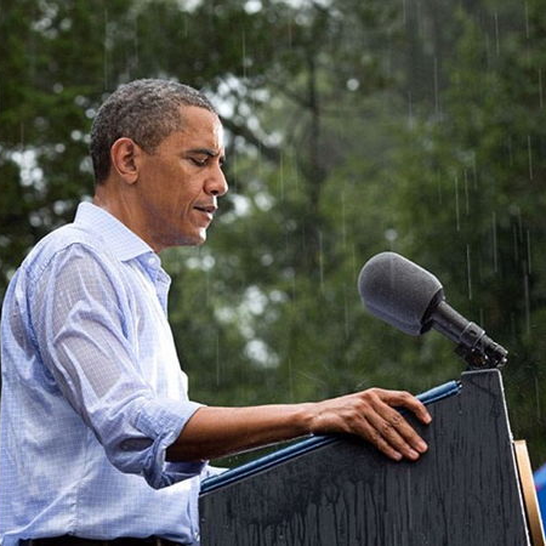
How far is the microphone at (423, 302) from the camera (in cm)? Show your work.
Edges: (359, 271), (507, 358)
Actual span parallel to the image plane ≈ 24.3 cm
Span in pixels = √((507 - 359)² + (358 - 271)²) = 172 px
Focal length ≈ 2940 px
Distance from the camera = focal length × actual span / span in pixels = 2940 × 24.3 / 172 = 415.4 cm
